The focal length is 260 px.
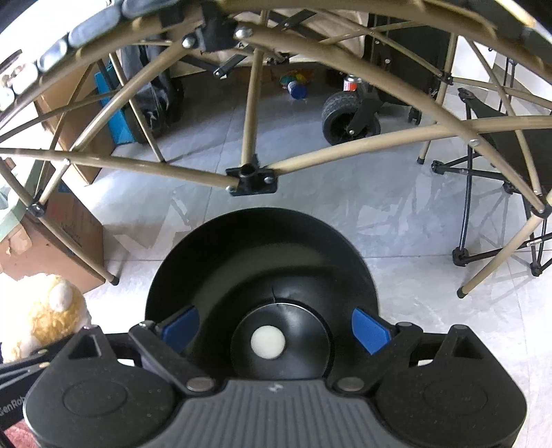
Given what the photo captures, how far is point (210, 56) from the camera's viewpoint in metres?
0.53

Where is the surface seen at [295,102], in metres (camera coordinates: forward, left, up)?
(0.879, -0.072, 0.566)

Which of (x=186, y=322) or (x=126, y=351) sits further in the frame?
(x=186, y=322)

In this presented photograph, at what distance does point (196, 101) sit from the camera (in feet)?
3.21

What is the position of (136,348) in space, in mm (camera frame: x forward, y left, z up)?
(73, 48, -34)

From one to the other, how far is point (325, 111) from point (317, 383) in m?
0.72

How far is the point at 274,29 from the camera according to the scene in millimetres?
112

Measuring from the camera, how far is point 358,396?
0.05 metres

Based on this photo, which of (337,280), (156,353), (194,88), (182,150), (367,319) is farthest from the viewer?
(194,88)

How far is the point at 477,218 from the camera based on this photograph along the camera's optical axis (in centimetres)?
55.3

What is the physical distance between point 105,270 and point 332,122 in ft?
2.26

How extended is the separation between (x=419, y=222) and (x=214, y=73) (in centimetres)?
65.7

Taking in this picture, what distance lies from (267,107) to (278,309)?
766 mm

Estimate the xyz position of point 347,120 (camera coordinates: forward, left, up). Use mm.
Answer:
(628, -192, 352)

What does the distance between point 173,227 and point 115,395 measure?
624 millimetres

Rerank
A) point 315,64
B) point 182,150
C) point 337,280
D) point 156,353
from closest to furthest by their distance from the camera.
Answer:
1. point 156,353
2. point 337,280
3. point 315,64
4. point 182,150

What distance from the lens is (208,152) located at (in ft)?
2.49

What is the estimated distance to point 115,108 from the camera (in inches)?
6.60

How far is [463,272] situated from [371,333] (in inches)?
21.32

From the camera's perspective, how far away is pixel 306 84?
93.4 centimetres

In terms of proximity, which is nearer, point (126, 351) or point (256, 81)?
point (126, 351)

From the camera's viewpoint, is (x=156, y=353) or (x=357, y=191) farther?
(x=357, y=191)

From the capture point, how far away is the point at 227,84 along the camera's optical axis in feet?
3.40
